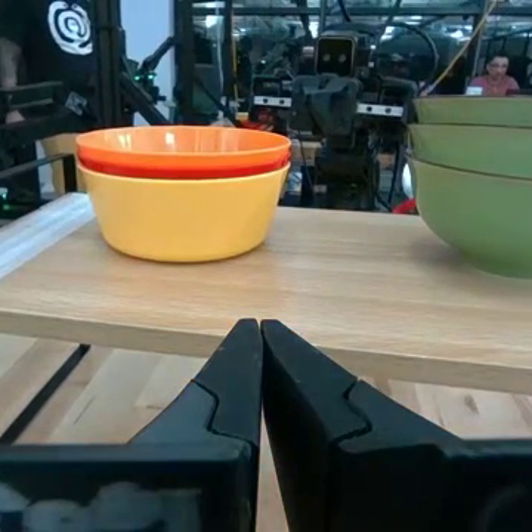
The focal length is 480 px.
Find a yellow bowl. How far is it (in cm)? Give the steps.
Position in the image: (183, 215)
Endpoints: (96, 213), (272, 214)
Size in pixels = √((272 - 96)² + (214 - 213)²) = 176 px
Actual size ≈ 9.4 cm
Distance = focal length · actual size / size in pixels = 480 · 9.4 / 176 = 25.6 cm
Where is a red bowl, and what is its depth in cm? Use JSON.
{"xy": [183, 167], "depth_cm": 22.6}
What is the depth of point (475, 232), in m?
0.22
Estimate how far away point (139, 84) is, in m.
0.75
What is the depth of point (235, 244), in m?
0.25
